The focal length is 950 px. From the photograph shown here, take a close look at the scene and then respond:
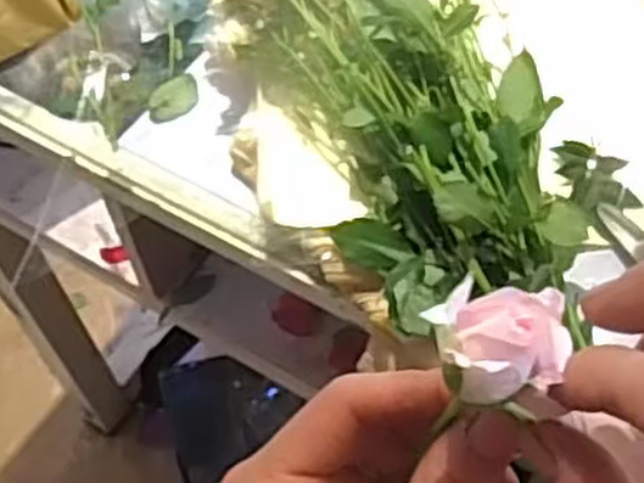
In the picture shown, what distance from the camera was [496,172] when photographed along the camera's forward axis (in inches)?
21.64

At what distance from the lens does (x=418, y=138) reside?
0.56m

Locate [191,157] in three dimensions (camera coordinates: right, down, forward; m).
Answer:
(-0.089, -0.060, 0.669)

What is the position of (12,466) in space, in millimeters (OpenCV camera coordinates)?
(-434, 316, 1415)

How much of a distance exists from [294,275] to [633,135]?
252 mm

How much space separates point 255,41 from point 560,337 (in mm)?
464

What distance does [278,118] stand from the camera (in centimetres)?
63.7

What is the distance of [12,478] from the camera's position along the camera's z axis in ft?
4.59

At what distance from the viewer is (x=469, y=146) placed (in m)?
0.56

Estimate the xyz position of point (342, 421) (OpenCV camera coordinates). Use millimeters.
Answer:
(6, 47, 256)

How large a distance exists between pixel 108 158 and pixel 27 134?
0.07 m

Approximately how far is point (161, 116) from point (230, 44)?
0.275 ft

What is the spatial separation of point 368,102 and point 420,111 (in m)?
0.04

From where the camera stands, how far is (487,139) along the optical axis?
1.799 ft

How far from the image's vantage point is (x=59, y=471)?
4.566ft

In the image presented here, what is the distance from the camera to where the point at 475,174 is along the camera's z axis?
0.56 m

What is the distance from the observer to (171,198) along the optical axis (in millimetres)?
650
